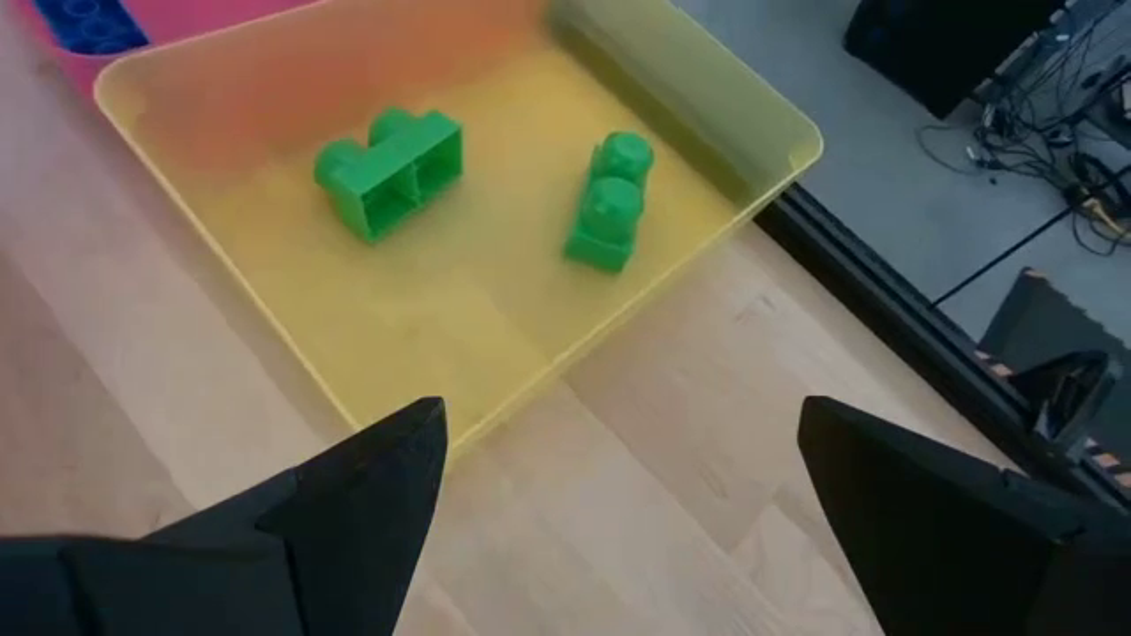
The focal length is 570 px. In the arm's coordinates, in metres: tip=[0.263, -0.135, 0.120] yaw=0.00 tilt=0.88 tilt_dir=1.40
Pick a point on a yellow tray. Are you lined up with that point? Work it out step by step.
Yellow tray: at (211, 71)
Where the gripper would land if it went straight down: (522, 530)
Offset right in the image: about -0.139 m
Offset up in the image: about 0.154 m
Image right, in the arm's axes = (cos(yaw), sin(yaw)) = (cos(0.00), sin(0.00)) = (1.000, 0.000)
Image up, in the arm's axes = (-sin(yaw), cos(yaw)) = (0.000, 1.000)
Move = offset right * image right + offset up * image up = -0.139 * (1.000, 0.000) + 0.154 * (0.000, 1.000) = (-0.139, 0.154) m
Target = tip + move = (0.263, -0.135) + (-0.139, 0.154) = (0.124, 0.019) m
Distance to move = sqrt((-0.139)^2 + 0.154^2) = 0.207 m
Lined up (within 0.02 m)? 0.207 >= 0.02, so no
